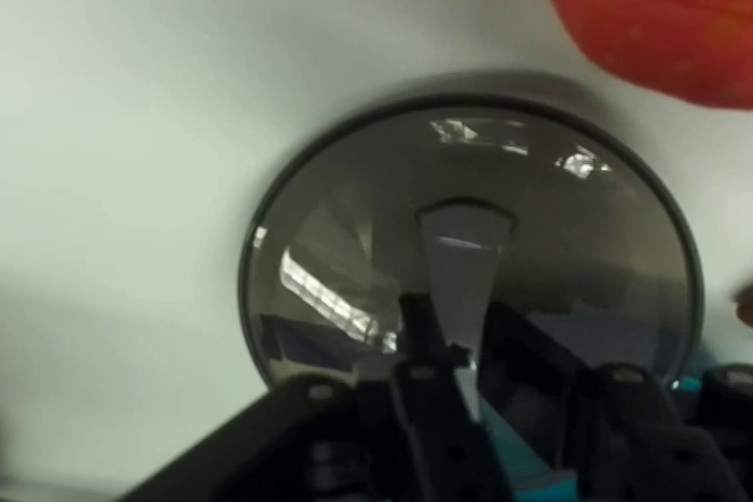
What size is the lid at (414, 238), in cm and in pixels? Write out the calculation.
Real size ≈ 10.7 cm
Edges: (247, 240), (689, 236)
Size in the image = √((689 - 247)² + (240 - 236)²) = 442 px
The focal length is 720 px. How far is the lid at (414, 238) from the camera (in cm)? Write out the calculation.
Depth = focal length × real size / size in the image = 720 × 10.7 / 442 = 17.4 cm
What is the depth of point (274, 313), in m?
0.19
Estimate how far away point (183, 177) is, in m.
0.18
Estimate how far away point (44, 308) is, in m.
0.21
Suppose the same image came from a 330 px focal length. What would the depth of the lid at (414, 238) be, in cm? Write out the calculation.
Depth = focal length × real size / size in the image = 330 × 10.7 / 442 = 8.0 cm
